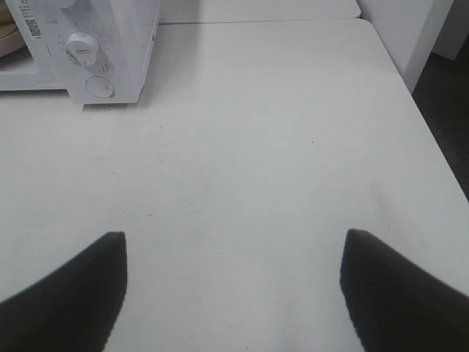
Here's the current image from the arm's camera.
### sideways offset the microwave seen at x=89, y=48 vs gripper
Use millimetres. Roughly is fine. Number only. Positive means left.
164

